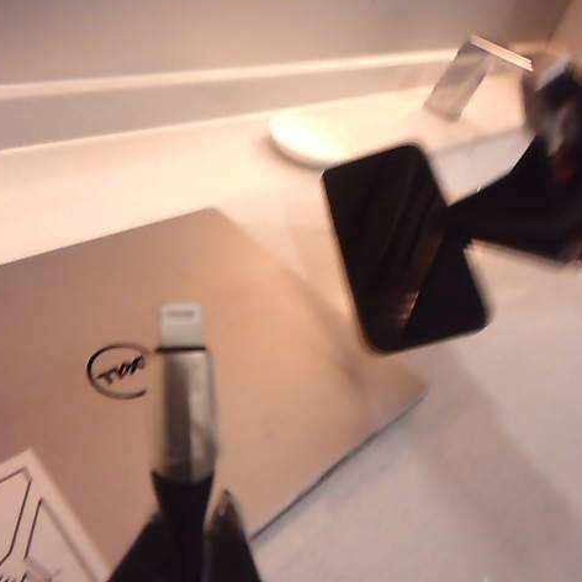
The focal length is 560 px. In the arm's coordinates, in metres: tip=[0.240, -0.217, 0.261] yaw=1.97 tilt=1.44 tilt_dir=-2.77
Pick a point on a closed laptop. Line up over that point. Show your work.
Closed laptop: at (8, 411)
Where the gripper would land: (196, 511)
Gap right in the image ≈ -0.087 m
Gap up in the image ≈ 0.134 m
Image right, in the arm's axes = (cos(yaw), sin(yaw)) = (cos(1.97), sin(1.97)) = (-0.389, 0.921)
Image up, in the arm's axes = (-sin(yaw), cos(yaw)) = (-0.921, -0.389)
Move = gap right × image right + gap up × image up = -0.087 × (-0.389, 0.921) + 0.134 × (-0.921, -0.389) = (-0.090, -0.132) m
Goal = tip + move = (0.240, -0.217) + (-0.090, -0.132) = (0.150, -0.349) m
Length of the move = √((-0.090)² + (-0.132)²) = 0.160 m
Lined up to begin with (within 0.02 m)? 0.160 ≥ 0.02, so no
